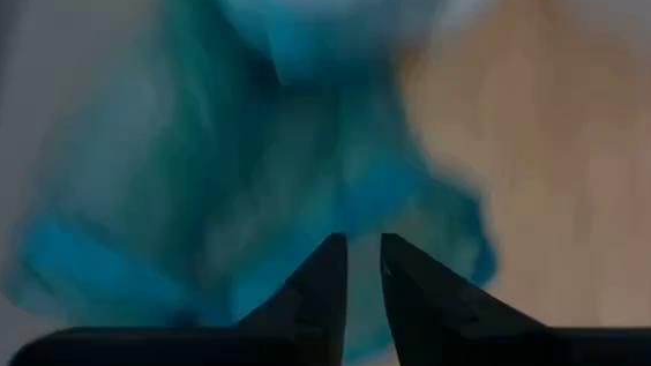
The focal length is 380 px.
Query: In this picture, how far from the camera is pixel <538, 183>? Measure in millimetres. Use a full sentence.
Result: From the viewpoint of this photo, pixel <538, 183> is 286 millimetres away.
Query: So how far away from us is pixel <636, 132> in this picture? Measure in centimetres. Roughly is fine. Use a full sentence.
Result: The distance between the lens and pixel <636, 132> is 29 centimetres.
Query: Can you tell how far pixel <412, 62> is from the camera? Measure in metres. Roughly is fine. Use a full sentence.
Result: The distance from the camera to pixel <412, 62> is 0.31 metres.
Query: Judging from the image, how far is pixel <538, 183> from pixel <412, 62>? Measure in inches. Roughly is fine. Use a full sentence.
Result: The distance separating pixel <538, 183> and pixel <412, 62> is roughly 5 inches.
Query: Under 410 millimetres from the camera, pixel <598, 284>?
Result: yes
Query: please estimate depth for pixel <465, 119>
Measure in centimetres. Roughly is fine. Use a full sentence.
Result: Seen from the camera, pixel <465, 119> lies at a depth of 30 centimetres.
